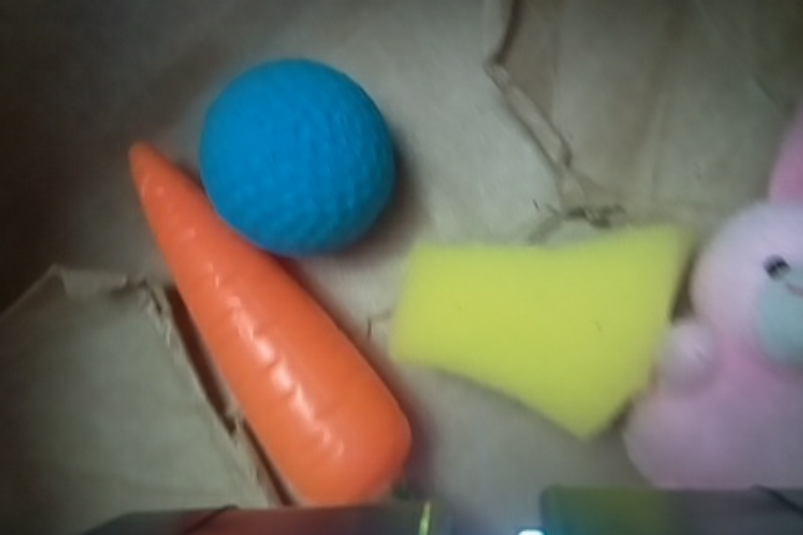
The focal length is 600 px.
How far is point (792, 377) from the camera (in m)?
0.11
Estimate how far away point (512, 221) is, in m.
0.14
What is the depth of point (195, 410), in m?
0.14
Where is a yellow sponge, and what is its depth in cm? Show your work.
Position in the image: (558, 326)
Edge pixels: (409, 271), (658, 341)
Size in pixels = √((658 - 409)² + (341 - 271)²) = 259 px
Real size ≈ 5.1 cm
Distance = focal length × real size / size in pixels = 600 × 5.1 / 259 = 11.8 cm
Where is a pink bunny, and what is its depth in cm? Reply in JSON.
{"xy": [760, 384], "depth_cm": 11.0}
